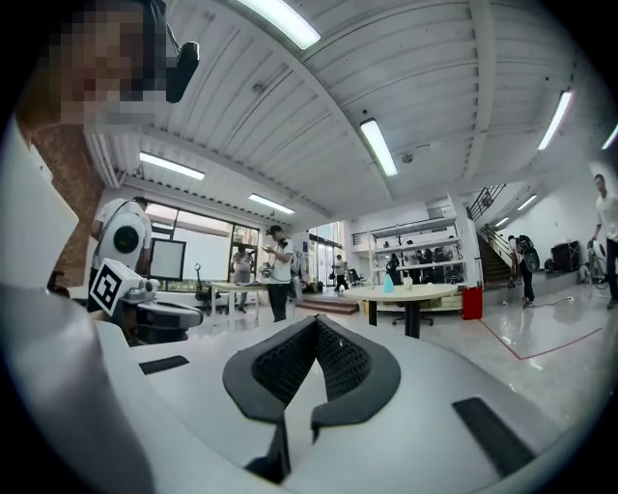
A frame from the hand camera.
Input: depth from camera for the point at (351, 139)
Roughly is fine. Reply in plain English.
Output: 1.9 m or so.
Input: Determine whether the point at (357, 210) is positioned at a distance of less than 10 m from the camera.
Output: yes
Input: The point at (322, 185) — depth? Roughly is fine. Reply in plain English.
Output: Roughly 3.2 m from the viewpoint.
Input: What depth would a depth sensor at the camera report for the point at (323, 201)? Roughly is fine. Reply in plain English.
Output: That's 3.9 m.
Input: The point at (374, 324) is how far from the camera? Roughly is fine. Reply in plain English.
Output: Around 1.2 m.
Input: What's the range from the camera to the point at (364, 119)? Roughly is fine. Reply in plain English.
Output: The point at (364, 119) sits about 1.6 m away.
